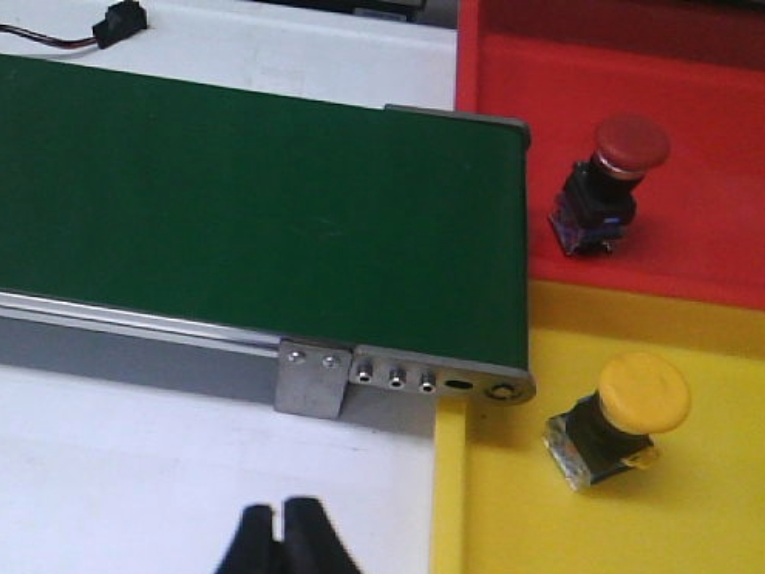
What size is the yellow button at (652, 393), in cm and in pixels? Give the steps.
Actual size ~ 3.8 cm
Opposite edges: (598, 393), (690, 393)
Size in pixels = 690 - 598 = 92 px
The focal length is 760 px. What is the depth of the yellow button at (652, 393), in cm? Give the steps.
Depth = focal length * actual size / size in pixels = 760 * 3.8 / 92 = 31.4 cm
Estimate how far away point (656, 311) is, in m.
0.41
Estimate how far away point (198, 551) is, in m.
0.36
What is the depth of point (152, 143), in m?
0.39
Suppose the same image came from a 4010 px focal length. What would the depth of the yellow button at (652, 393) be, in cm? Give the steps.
Depth = focal length * actual size / size in pixels = 4010 * 3.8 / 92 = 165.6 cm
